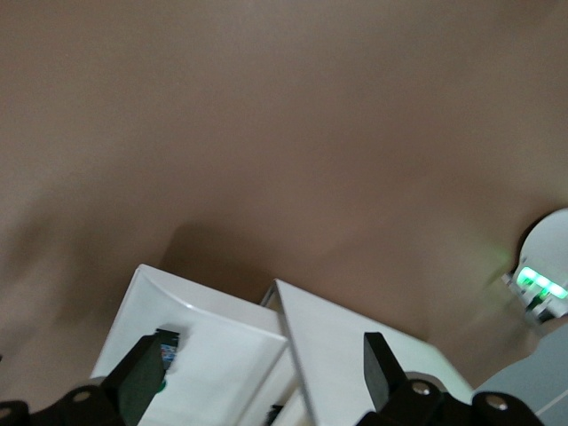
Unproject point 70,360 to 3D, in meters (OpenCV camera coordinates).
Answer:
(-0.344, 0.234, 0.542)

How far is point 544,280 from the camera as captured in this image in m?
0.57

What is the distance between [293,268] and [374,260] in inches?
5.44

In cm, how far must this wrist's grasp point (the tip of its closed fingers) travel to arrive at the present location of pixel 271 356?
32.7

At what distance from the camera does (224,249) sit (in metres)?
0.52

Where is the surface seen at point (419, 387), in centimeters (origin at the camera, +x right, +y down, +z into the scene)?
(4.0, 5.2, 10.3)

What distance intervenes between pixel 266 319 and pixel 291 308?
4.9 centimetres

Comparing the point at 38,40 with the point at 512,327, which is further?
the point at 512,327

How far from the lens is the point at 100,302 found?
51.7 cm

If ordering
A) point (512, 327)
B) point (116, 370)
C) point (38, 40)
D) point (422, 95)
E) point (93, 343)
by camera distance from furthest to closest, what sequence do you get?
point (512, 327), point (93, 343), point (422, 95), point (38, 40), point (116, 370)

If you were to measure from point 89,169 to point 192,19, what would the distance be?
9.23 inches

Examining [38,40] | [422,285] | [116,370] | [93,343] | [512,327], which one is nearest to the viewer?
[116,370]

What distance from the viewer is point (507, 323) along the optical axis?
667 millimetres

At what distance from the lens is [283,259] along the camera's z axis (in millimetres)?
543

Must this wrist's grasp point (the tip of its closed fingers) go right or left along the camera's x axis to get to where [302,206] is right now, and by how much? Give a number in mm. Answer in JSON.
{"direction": "right", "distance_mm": 35}

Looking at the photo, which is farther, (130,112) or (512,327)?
(512,327)

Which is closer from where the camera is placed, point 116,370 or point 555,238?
point 116,370

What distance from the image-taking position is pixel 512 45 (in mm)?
489

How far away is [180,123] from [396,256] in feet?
1.30

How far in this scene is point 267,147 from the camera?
48.2cm

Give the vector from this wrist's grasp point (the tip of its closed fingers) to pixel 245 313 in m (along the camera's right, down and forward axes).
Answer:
(-0.041, 0.065, 0.268)

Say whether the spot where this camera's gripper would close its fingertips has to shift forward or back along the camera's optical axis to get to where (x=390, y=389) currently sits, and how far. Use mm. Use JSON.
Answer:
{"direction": "back", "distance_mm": 51}

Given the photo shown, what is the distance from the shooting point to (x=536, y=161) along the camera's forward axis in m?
0.56

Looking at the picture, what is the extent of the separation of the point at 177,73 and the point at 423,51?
33.4 cm

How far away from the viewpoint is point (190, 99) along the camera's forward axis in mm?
446

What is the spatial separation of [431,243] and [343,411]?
0.34 meters

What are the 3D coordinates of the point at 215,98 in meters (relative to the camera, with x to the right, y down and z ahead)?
(-0.093, -0.152, 0.450)
